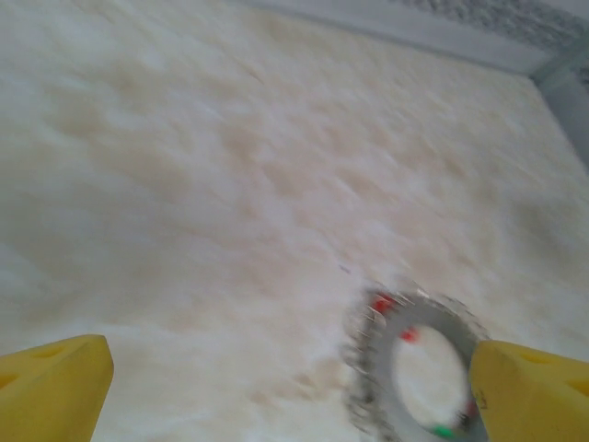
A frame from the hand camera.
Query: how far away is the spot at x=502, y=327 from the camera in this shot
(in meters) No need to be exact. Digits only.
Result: 0.37
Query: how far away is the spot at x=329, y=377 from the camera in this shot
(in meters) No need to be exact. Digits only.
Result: 0.28
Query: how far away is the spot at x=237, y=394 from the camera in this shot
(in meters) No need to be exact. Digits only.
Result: 0.25
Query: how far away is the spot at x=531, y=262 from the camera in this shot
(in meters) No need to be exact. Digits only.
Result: 0.44
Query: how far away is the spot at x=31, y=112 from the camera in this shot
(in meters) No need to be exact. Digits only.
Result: 0.28
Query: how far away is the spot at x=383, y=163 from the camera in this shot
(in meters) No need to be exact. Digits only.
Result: 0.41
